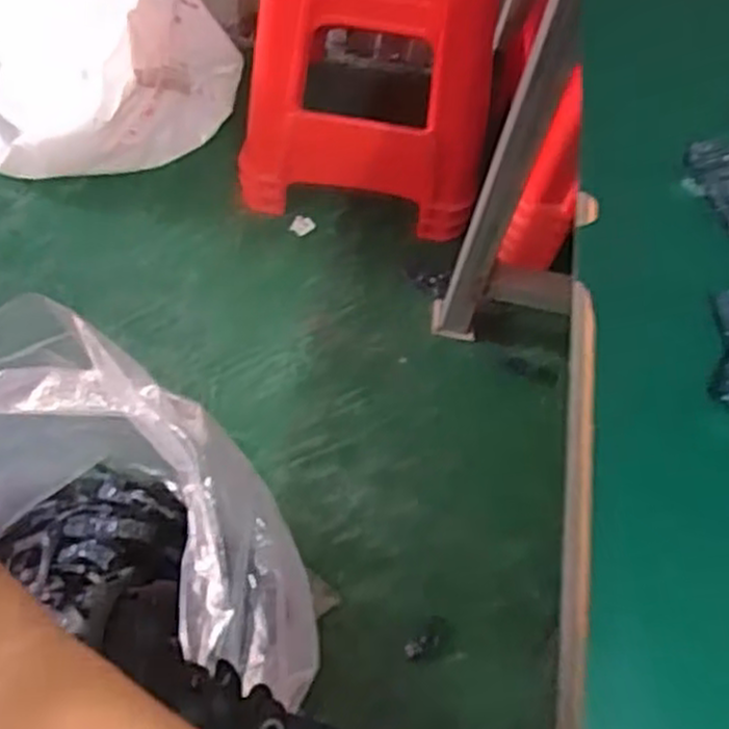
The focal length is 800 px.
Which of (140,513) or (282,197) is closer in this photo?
(140,513)

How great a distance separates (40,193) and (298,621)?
3.328 feet

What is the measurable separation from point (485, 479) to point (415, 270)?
33.9cm

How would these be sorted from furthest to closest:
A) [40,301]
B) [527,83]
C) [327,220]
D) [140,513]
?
[327,220], [140,513], [527,83], [40,301]

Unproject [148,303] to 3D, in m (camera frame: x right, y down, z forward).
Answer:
(-0.332, -0.095, 1.212)

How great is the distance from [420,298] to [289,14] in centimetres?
46.9

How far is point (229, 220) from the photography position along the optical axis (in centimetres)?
128.3

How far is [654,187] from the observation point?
1.365ft

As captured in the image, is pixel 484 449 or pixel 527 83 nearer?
pixel 527 83

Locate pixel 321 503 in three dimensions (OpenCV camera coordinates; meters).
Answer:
(-0.057, 0.181, 1.092)

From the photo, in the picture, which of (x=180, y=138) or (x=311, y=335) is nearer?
(x=311, y=335)

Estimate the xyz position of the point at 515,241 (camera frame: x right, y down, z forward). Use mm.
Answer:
(234, -192, 1233)

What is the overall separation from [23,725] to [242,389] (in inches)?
37.14

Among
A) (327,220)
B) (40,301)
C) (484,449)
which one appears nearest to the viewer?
(40,301)

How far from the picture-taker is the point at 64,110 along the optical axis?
1.260 meters

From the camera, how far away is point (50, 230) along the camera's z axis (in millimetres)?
1285

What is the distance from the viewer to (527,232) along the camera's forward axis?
1.215 m

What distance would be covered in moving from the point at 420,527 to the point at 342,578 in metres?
0.134

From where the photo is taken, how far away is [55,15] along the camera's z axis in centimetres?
126.2

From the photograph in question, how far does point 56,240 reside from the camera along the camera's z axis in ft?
4.180

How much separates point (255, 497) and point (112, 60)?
0.712 metres

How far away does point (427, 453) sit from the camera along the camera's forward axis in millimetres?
1164

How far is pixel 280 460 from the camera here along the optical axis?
1.109 meters
